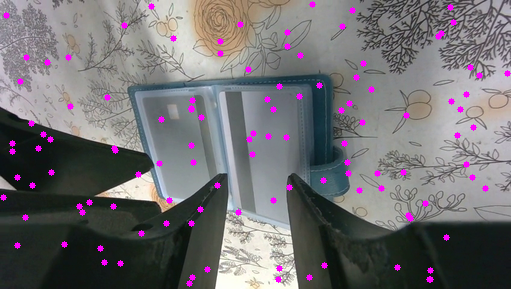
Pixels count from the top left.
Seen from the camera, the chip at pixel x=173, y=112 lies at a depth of 186 mm.
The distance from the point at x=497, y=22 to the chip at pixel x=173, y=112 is 179 mm.
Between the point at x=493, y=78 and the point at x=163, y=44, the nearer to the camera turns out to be the point at x=493, y=78.
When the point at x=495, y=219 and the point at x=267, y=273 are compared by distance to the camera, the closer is the point at x=495, y=219.
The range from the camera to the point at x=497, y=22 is 106 mm.
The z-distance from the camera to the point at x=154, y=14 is 175 mm.
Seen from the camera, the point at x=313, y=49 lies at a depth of 140 mm.
